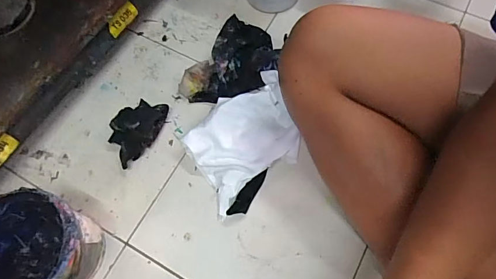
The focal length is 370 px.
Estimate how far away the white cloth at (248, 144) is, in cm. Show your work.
Edge pixels: (199, 123), (246, 213)
Actual span ≈ 15.3 cm
Apparent span = √((246 - 199)² + (213 - 123)²) = 102 px
Depth = focal length · actual span / apparent span = 370 · 15.3 / 102 = 55.5 cm
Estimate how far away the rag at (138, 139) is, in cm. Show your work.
Edge pixels: (119, 157), (169, 106)
Actual span ≈ 10.9 cm
Apparent span = √((169 - 119)² + (157 - 106)²) = 71 px
Depth = focal length · actual span / apparent span = 370 · 10.9 / 71 = 56.8 cm
